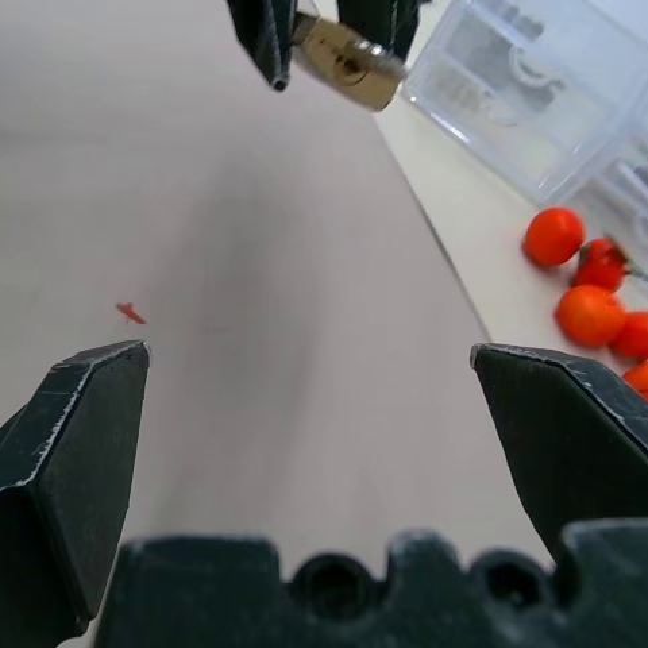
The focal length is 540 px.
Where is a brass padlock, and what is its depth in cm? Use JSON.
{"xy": [331, 50], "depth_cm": 11.6}
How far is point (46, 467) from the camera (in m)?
0.059
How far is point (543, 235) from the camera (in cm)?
37.0
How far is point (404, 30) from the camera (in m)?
0.128
